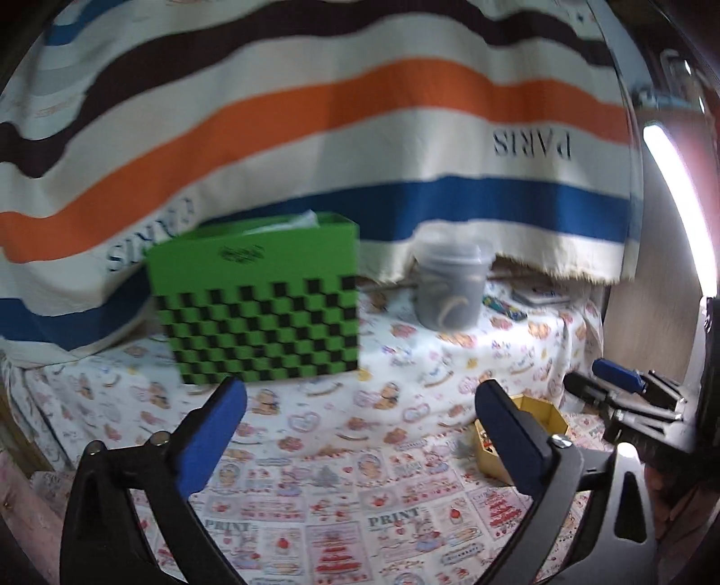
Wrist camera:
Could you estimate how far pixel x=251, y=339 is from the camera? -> about 21.6cm
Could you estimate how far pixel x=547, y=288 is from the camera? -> about 38.8cm
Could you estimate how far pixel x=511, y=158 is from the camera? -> about 29.8cm
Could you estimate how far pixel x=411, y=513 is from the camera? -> about 22.0cm
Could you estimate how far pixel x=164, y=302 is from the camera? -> about 18.8cm
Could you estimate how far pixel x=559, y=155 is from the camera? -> about 23.2cm
